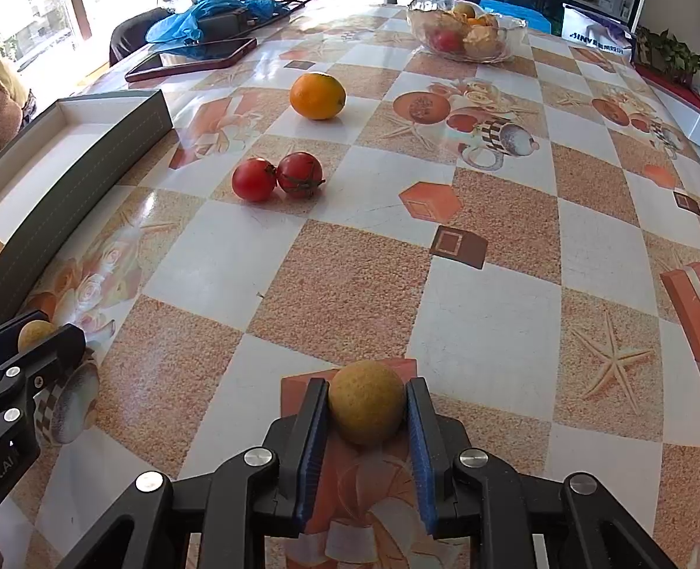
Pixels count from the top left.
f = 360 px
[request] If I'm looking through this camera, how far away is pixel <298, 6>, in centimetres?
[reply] Approx. 44.7 cm.
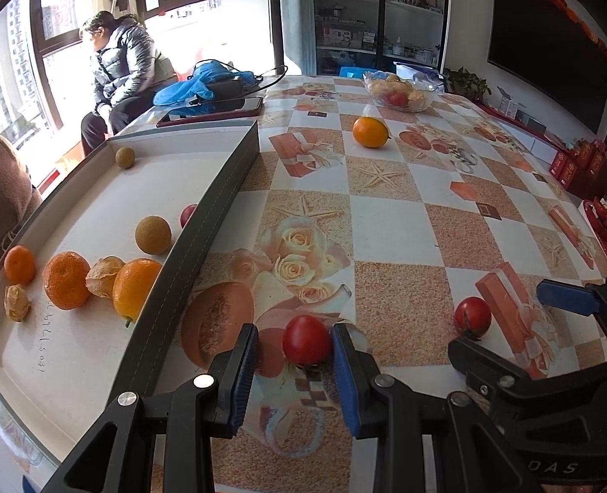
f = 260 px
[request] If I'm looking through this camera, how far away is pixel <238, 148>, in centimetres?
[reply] Approx. 18.9 cm.
